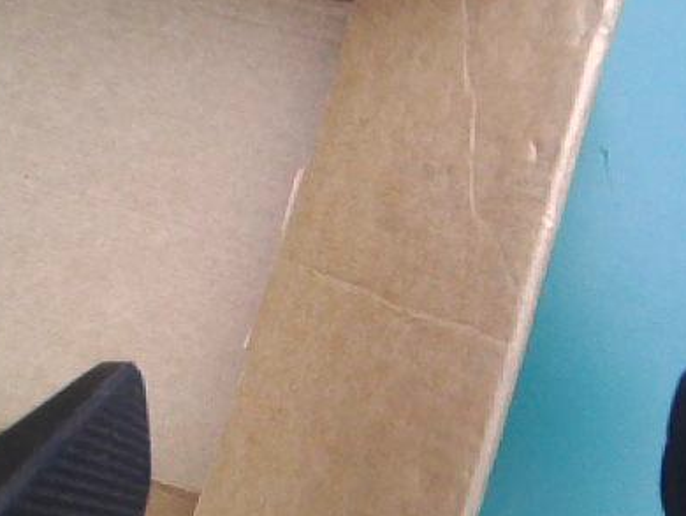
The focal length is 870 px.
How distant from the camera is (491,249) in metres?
0.193

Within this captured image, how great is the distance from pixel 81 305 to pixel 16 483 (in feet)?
0.753

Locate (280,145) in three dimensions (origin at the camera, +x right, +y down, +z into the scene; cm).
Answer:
(-2.2, -3.9, 30.2)

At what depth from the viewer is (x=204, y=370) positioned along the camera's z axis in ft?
0.989

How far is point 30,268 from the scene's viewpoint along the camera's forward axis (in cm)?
31.6

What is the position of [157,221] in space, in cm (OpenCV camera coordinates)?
(-6.5, -1.3, 30.8)

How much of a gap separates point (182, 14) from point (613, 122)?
0.513 ft

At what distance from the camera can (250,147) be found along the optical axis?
0.997 ft

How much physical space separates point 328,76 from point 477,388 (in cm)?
14.9

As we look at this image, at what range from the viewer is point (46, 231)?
316mm

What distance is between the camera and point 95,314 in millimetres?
310

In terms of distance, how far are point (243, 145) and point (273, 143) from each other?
11 mm

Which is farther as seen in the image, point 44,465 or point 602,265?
point 602,265

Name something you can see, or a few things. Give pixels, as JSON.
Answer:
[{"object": "bare cover", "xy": [514, 108]}]

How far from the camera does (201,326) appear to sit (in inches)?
11.92

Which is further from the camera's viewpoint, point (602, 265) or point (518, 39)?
point (602, 265)

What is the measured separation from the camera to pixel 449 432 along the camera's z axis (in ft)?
0.626

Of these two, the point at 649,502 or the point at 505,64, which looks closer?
the point at 505,64
